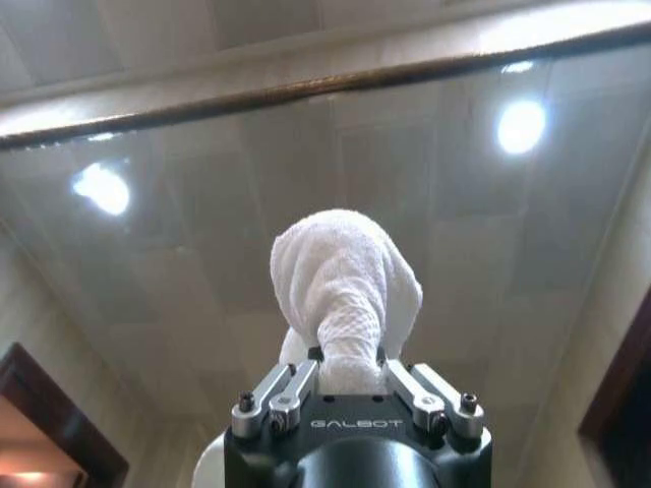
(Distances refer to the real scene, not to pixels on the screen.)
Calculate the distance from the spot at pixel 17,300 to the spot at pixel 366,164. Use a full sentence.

The spot at pixel 17,300 and the spot at pixel 366,164 sit about 1.417 m from each other.

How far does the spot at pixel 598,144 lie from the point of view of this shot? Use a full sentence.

Measured from the camera, the spot at pixel 598,144 is 0.965 m away.

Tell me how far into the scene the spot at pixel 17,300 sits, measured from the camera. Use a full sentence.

Seen from the camera, the spot at pixel 17,300 lies at a depth of 1.288 m.

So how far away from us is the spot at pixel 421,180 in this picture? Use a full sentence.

The picture puts the spot at pixel 421,180 at a depth of 1.051 m.

